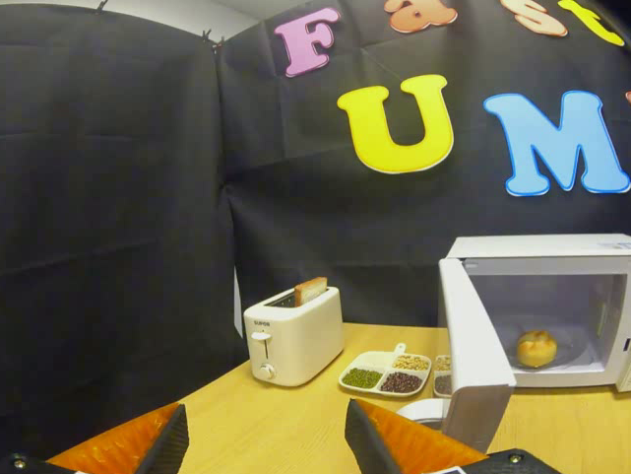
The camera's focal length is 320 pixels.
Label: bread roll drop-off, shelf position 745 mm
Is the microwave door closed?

No, it's open.

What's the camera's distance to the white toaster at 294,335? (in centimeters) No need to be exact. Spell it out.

fifty-one centimetres

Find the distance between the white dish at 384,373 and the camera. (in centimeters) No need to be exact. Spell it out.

fifty-three centimetres

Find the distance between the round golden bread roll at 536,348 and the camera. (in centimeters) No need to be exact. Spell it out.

thirty-eight centimetres

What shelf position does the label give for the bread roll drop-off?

The label gives a shelf position of 745 mm.

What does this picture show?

A wooden table holds a white toaster with a slice of bread, a divided tray of beans and grains, and an open microwave with a bread roll inside, in front of a black cloth with colorful letters.

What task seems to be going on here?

Heating or preparing bread

